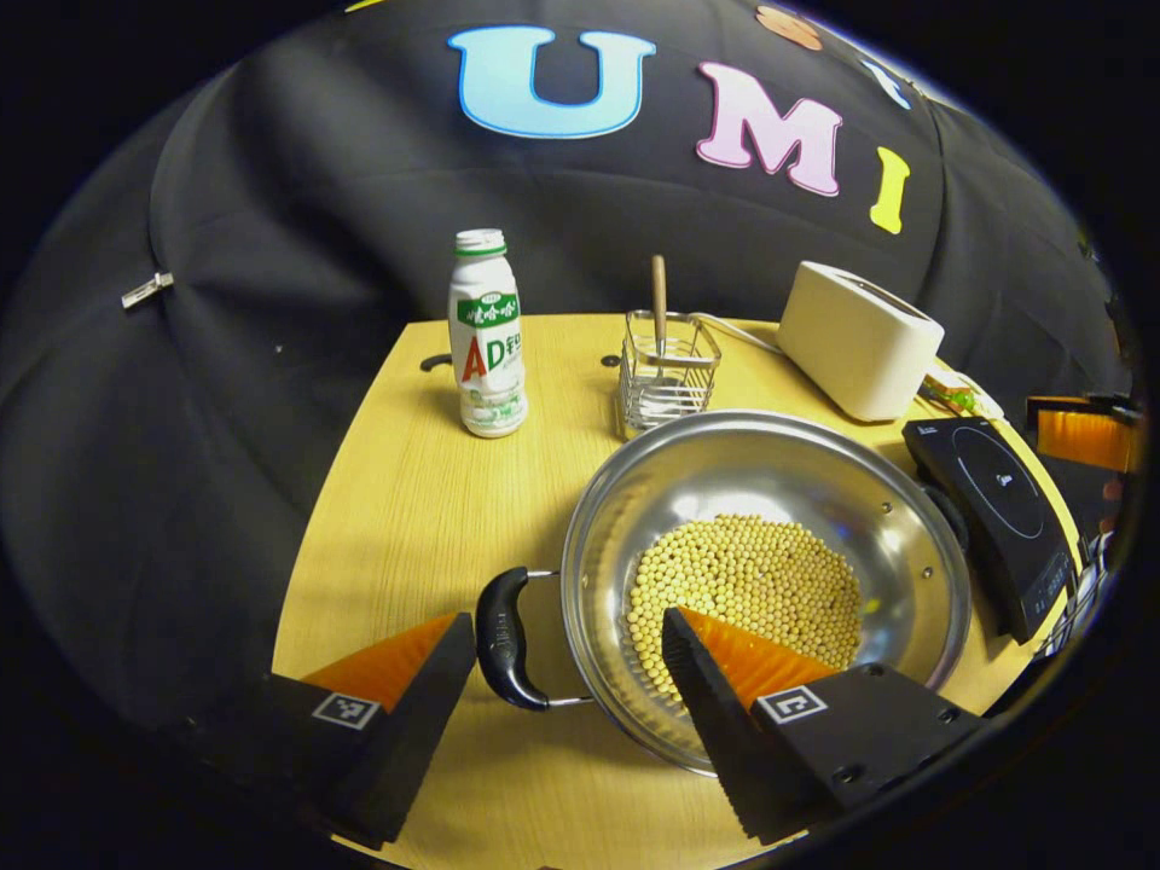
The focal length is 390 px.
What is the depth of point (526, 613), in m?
0.217
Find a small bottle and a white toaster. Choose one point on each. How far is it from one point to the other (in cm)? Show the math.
Small bottle: at (485, 297), depth ≈ 26.1 cm
White toaster: at (860, 340), depth ≈ 34.2 cm
Offset in the image plane ≈ 41.4 cm
Depth offset = 34.2 − 26.1 = 8.1 cm
Total distance = √(offset in the image plane² + depth offset²) = √(41.4² + 8.1²) = 42.2 cm
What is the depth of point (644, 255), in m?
0.587
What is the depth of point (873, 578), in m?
0.204
